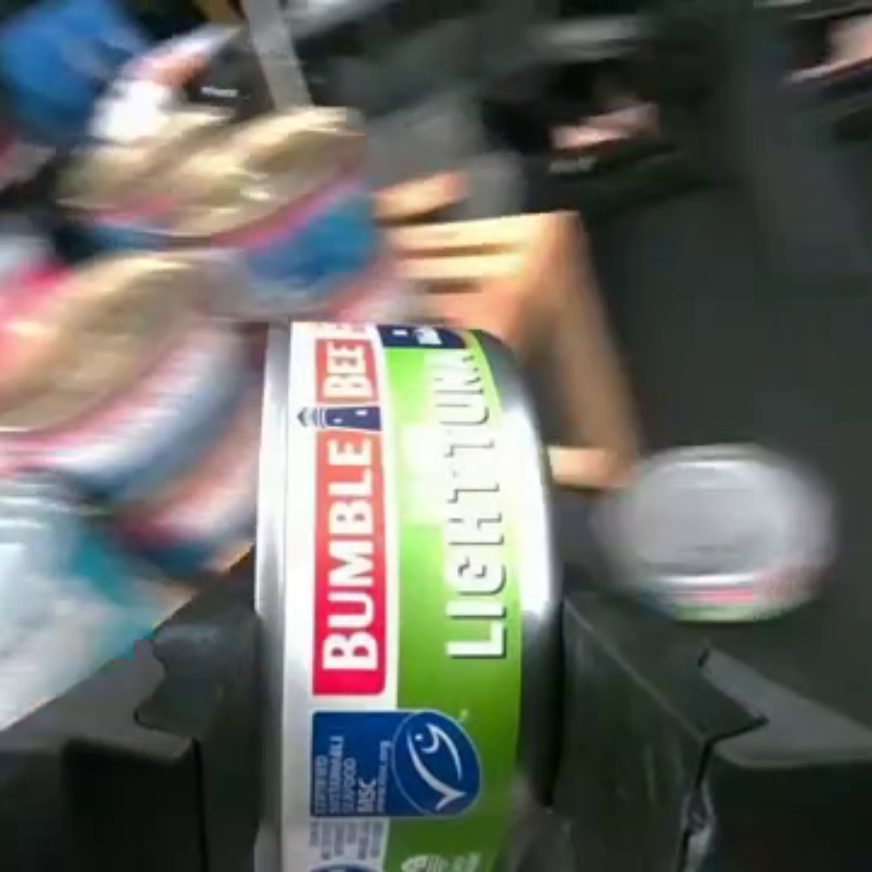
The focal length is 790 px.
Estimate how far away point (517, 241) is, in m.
0.339
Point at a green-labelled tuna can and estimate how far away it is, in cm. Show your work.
Position in the image: (400, 558)
Edge pixels: (255, 597), (558, 597)
Size in pixels = 558 - 255 = 303 px
Real size ≈ 3.3 cm
Depth = focal length * real size / size in pixels = 790 * 3.3 / 303 = 8.6 cm
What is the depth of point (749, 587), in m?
0.334
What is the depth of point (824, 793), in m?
0.049
